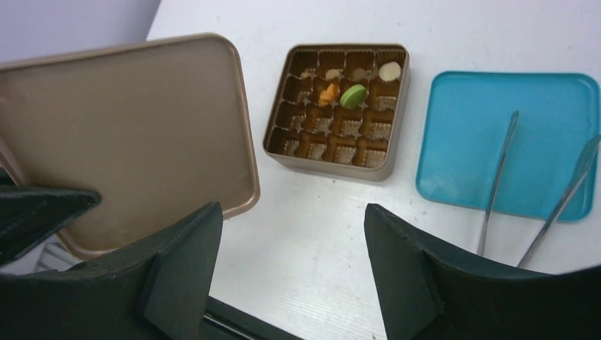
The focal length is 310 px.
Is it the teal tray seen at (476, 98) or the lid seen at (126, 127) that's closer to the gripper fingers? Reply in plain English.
If you compare the teal tray seen at (476, 98) and the lid seen at (126, 127), the one nearest the gripper jaws is the lid.
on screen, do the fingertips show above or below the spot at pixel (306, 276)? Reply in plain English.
The fingertips appear above the spot at pixel (306, 276) in the frame.
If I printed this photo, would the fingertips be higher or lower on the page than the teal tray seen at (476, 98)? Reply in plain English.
In the photo, the fingertips appear lower than the teal tray seen at (476, 98).
